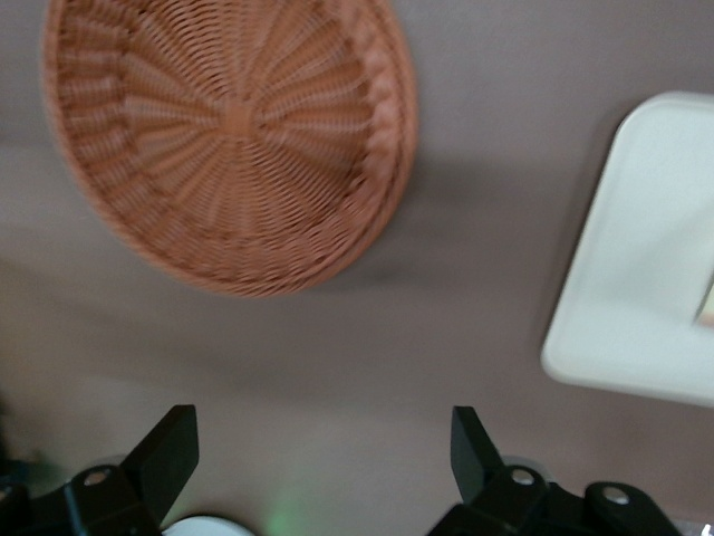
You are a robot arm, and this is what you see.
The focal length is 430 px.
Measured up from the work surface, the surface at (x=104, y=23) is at 2.5 cm.
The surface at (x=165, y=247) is 4.2 cm above the work surface.
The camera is 38.6 cm above the work surface.
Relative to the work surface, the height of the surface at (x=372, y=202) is 4.5 cm.
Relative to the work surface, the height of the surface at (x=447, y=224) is 0.0 cm.
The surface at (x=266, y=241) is 1.9 cm above the work surface.
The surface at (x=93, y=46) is 2.9 cm above the work surface.
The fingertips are 26.0 cm off the work surface.
